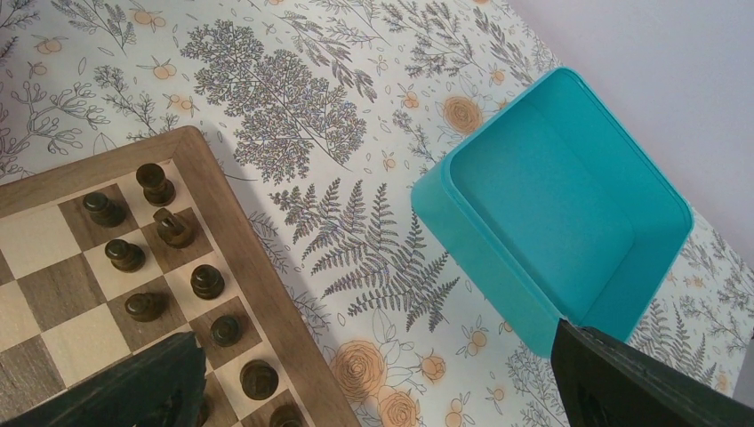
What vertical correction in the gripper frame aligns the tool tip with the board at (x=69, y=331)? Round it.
7cm down
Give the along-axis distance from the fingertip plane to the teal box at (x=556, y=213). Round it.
25cm
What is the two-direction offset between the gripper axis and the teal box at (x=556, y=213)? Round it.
16cm to the right, then 8cm down
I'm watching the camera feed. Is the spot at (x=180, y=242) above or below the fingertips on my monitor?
above
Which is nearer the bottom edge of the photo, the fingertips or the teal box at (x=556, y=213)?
the fingertips
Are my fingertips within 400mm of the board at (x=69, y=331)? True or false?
true
